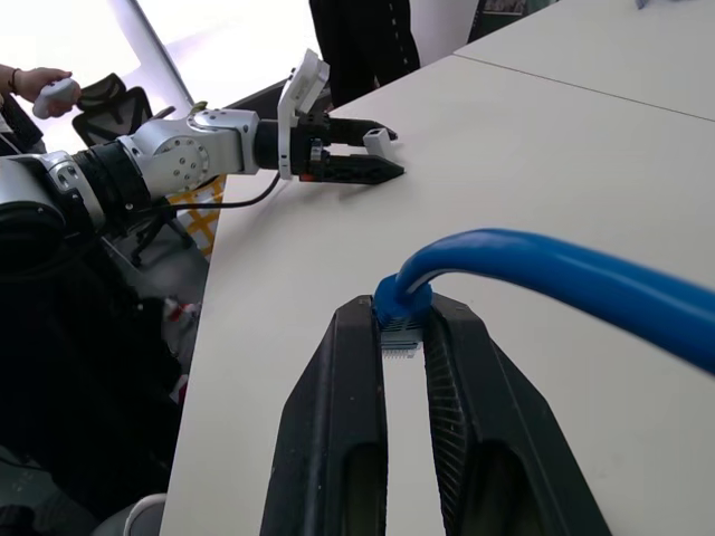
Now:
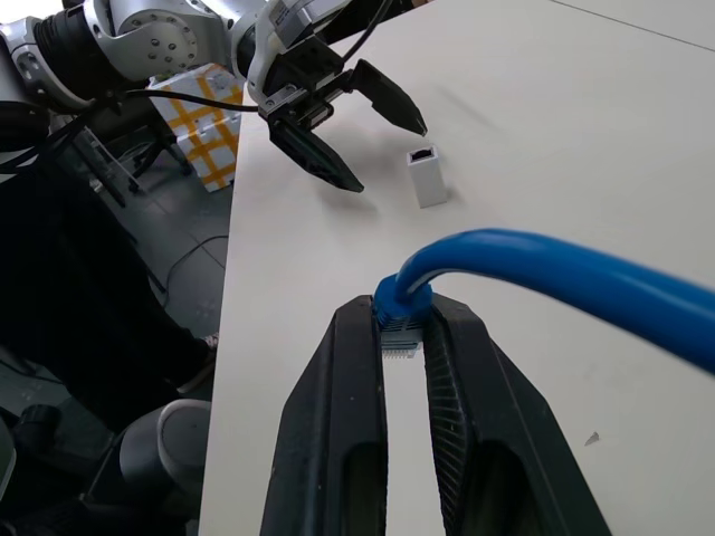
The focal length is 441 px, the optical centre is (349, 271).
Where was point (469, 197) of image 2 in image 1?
hidden
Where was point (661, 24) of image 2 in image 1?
[615, 87]
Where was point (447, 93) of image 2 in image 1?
[421, 160]
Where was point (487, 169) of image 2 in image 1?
[458, 230]
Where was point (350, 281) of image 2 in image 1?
hidden
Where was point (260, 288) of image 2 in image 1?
[237, 361]
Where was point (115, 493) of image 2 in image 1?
out of view
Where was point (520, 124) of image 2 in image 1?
[488, 186]
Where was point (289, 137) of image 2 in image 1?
moved
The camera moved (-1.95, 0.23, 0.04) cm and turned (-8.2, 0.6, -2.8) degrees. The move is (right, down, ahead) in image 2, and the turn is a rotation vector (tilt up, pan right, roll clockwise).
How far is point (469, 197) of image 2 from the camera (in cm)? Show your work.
Match in image 1: hidden, so can't triangulate
Depth by eye ≈ 28.5 cm
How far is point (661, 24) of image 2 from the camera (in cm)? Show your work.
Match in image 1: (615, 87)
Lens distortion: too large to triangulate
Depth by eye ≈ 36.0 cm
